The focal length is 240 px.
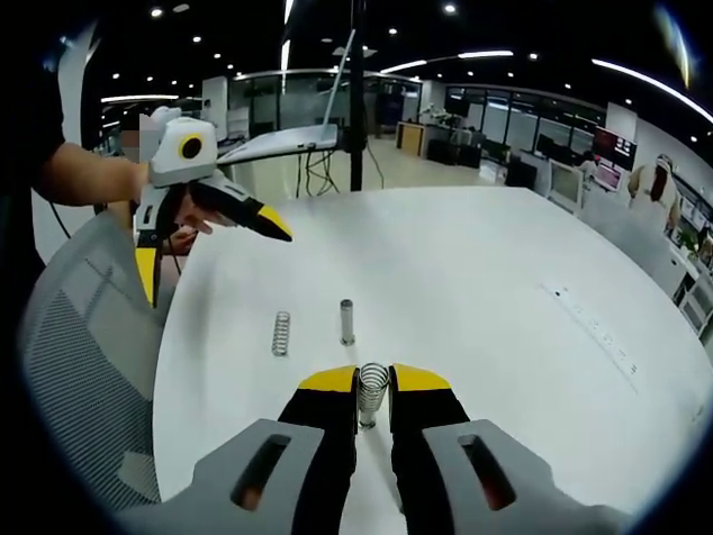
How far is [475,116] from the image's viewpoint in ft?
14.777

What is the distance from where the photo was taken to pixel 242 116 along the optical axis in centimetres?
411.5

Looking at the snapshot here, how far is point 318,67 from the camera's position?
154.68 inches

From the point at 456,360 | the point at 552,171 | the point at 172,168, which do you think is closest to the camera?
the point at 172,168

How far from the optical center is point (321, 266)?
0.347 meters

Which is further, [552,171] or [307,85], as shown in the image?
[307,85]

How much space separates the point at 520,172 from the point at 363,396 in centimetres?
479.1

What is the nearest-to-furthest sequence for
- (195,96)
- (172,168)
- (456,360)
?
(172,168)
(456,360)
(195,96)

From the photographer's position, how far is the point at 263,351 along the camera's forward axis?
0.228 m

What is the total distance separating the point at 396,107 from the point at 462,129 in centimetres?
175.7

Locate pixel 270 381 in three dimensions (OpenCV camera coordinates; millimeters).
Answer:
(-84, 110, 201)

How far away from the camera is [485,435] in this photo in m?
0.046

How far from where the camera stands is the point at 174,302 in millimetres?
270

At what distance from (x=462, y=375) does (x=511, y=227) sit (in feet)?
1.439

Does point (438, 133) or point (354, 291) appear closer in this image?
point (354, 291)

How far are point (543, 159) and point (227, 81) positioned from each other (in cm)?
672.3

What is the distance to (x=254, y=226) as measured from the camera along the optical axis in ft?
0.771

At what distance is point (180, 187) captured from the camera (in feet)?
0.644

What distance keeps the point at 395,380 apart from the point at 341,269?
0.848 feet

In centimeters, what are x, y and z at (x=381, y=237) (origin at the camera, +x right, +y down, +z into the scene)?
(4.5, -5.3, 41.8)

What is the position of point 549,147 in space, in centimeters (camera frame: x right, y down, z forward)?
(362.8, -226.3, 294.6)

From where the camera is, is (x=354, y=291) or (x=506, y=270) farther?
(x=506, y=270)

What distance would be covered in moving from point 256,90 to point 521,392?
6.110 m
